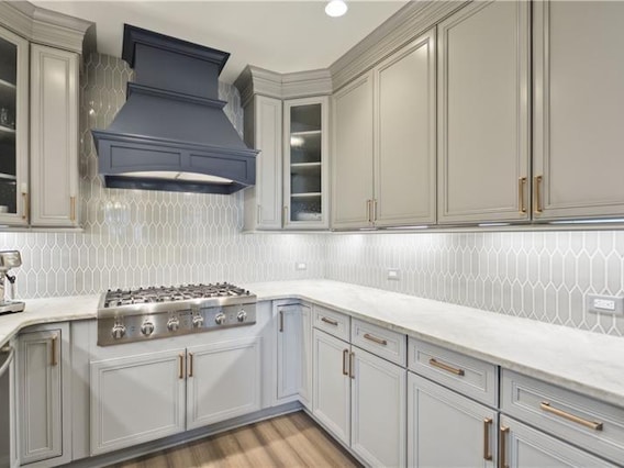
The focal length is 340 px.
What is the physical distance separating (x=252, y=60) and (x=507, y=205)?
6.97ft

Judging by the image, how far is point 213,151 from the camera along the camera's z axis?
90.6 inches

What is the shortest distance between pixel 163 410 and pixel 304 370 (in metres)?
0.97

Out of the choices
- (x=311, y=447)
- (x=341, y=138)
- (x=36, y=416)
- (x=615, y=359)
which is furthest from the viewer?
(x=341, y=138)

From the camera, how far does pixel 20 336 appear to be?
1754 millimetres

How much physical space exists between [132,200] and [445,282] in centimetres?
236

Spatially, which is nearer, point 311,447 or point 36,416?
point 36,416

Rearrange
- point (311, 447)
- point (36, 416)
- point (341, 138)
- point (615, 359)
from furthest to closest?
point (341, 138), point (311, 447), point (36, 416), point (615, 359)

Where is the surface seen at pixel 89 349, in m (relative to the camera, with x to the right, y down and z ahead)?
(-1.27, 0.66, 1.91)

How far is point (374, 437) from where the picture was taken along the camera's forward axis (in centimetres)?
181

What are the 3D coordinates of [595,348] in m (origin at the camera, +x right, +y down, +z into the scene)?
(1.08, 0.44, 1.30)

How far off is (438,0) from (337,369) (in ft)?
7.14

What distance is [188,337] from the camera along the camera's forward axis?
2.17 meters

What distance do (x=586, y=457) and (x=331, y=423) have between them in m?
1.46

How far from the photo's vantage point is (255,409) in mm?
2393

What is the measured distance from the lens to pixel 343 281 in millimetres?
3110

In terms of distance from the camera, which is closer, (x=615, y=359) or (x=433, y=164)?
(x=615, y=359)

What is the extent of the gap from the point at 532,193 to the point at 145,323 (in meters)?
2.13

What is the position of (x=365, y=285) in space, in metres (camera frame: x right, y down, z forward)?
(0.45, 0.43, 2.85)

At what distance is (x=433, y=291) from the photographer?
88.7 inches

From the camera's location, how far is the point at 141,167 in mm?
2083

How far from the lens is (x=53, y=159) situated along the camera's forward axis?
6.72 feet
